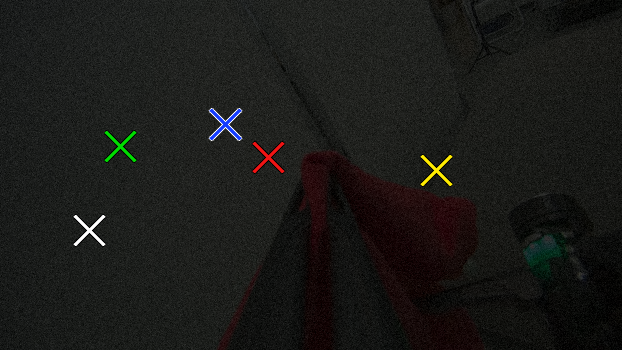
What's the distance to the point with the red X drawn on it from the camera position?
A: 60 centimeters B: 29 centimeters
A
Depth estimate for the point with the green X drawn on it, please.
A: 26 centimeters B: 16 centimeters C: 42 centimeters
C
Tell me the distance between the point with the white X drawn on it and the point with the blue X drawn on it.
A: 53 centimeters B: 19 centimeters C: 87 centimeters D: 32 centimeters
D
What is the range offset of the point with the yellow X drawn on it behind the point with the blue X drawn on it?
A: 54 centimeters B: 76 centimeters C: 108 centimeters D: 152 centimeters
A
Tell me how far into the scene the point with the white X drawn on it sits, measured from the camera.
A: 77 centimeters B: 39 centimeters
B
